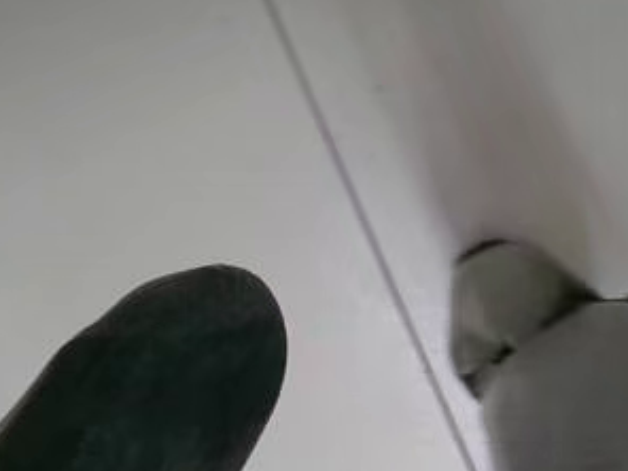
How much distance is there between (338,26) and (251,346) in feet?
1.791

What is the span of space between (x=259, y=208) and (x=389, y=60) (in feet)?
0.459

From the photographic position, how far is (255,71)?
0.627 metres

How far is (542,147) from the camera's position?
0.590 metres

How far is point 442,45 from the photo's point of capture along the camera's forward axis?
601 millimetres

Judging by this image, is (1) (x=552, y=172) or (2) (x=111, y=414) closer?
(2) (x=111, y=414)

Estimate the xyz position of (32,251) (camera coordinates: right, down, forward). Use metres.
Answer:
(-0.197, 0.012, 0.659)

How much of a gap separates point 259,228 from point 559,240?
8.39 inches

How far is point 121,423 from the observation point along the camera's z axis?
0.071 metres

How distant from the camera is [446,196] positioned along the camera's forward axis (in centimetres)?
60.4

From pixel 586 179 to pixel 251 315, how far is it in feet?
1.742

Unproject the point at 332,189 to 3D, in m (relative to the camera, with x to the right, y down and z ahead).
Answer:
(0.015, -0.032, 0.620)

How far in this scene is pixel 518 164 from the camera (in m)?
0.594

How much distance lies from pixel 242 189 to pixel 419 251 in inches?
5.24

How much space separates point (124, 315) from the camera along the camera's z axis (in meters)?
0.085

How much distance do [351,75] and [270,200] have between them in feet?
0.347

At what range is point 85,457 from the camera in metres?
0.067

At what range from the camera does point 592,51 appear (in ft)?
1.907

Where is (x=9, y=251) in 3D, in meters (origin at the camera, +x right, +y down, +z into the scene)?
(-0.214, 0.012, 0.662)
